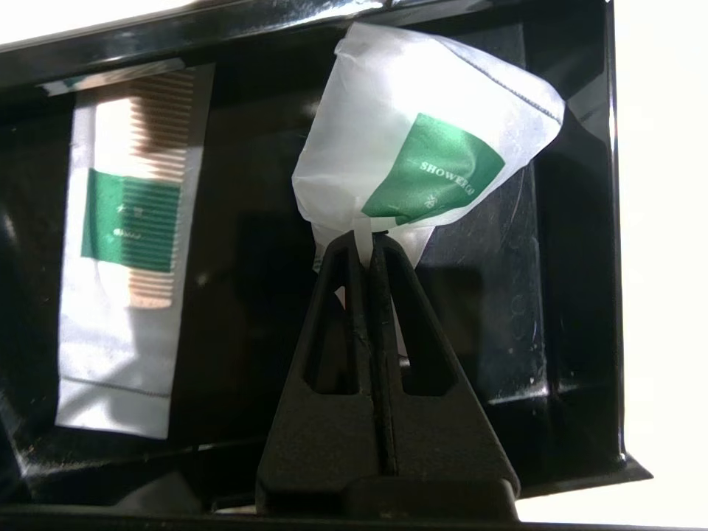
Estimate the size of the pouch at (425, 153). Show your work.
True size ≈ 4.7 cm
Edges: (396, 239), (463, 45)
Size in the image = √((463 − 396)² + (239 − 45)²) = 205 px
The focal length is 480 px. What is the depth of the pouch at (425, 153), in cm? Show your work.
Distance from the camera = focal length × true size / size in the image = 480 × 4.7 / 205 = 11.0 cm
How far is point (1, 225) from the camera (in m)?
0.15
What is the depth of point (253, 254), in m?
0.16
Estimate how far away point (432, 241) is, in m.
0.16
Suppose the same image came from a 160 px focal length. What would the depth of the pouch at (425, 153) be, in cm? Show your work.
Distance from the camera = focal length × true size / size in the image = 160 × 4.7 / 205 = 3.7 cm
